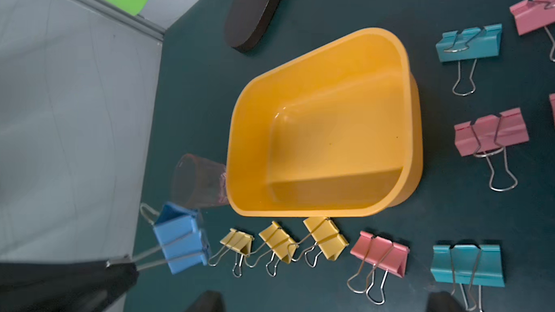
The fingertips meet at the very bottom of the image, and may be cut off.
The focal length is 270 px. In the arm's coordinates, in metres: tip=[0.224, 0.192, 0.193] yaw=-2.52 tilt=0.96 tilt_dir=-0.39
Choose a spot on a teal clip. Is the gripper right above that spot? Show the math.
Teal clip: at (467, 265)
Where the gripper would land: (446, 273)
Offset right in the picture ≈ 0.016 m
Offset up in the picture ≈ 0.007 m
Picture right, in the arm's axes = (cos(yaw), sin(yaw)) = (cos(-2.52), sin(-2.52)) = (-0.813, -0.582)
Picture up, in the arm's axes = (-sin(yaw), cos(yaw)) = (0.582, -0.813)
Move = offset right * picture right + offset up * picture up = 0.016 * (-0.813, -0.582) + 0.007 * (0.582, -0.813) = (-0.009, -0.015) m
New position = tip + move = (0.224, 0.192) + (-0.009, -0.015) = (0.215, 0.177) m
Length of the move = sqrt((-0.009)^2 + (-0.015)^2) = 0.017 m
Lined up (within 0.02 m)? 0.017 < 0.02, so yes
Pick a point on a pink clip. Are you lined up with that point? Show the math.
Pink clip: at (381, 253)
Where the gripper would land: (446, 273)
Offset right in the picture ≈ -0.058 m
Offset up in the picture ≈ 0.015 m
Picture right, in the arm's axes = (cos(yaw), sin(yaw)) = (cos(-2.52), sin(-2.52)) = (-0.813, -0.582)
Picture up, in the arm's axes = (-sin(yaw), cos(yaw)) = (0.582, -0.813)
Move = offset right * picture right + offset up * picture up = -0.058 * (-0.813, -0.582) + 0.015 * (0.582, -0.813) = (0.056, 0.022) m
New position = tip + move = (0.224, 0.192) + (0.056, 0.022) = (0.280, 0.214) m
Length of the move = sqrt(0.056^2 + 0.022^2) = 0.060 m
Lined up (within 0.02 m)? 0.060 >= 0.02, so no
